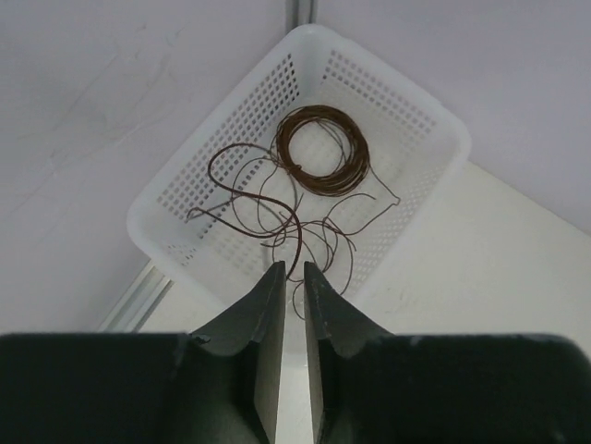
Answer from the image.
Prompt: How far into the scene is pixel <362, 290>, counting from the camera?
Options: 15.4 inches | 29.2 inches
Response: 15.4 inches

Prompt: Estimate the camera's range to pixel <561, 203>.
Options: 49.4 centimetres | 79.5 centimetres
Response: 49.4 centimetres

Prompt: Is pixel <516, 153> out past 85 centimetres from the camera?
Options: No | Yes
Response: No

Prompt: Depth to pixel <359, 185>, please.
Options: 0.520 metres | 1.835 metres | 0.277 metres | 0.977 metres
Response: 0.520 metres

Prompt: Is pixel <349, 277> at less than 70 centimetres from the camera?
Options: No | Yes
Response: Yes

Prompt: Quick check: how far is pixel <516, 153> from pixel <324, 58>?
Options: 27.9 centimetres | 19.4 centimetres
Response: 27.9 centimetres

